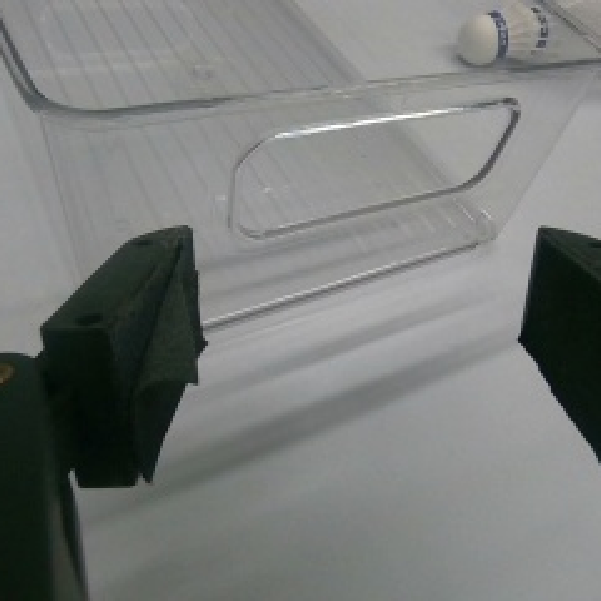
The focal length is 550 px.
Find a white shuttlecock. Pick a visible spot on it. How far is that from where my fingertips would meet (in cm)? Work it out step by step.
Where the fingertips would meet: pixel (362, 277), depth ≈ 10.8 cm
White shuttlecock: pixel (504, 31), depth ≈ 29.2 cm
Ahead = object depth - fingertip depth = 29.2 - 10.8 = 18.4 cm
Right of the fingertips ≈ 8.5 cm
Down from the fingertips ≈ -14.1 cm
Straight-line distance = sqrt(ahead^2 + right^2 + down^2) = sqrt(18.4^2 + 8.5^2 + (-14.1)^2) = 24.7 cm
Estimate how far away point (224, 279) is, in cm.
17.8
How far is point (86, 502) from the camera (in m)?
0.13
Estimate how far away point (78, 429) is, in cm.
7.6
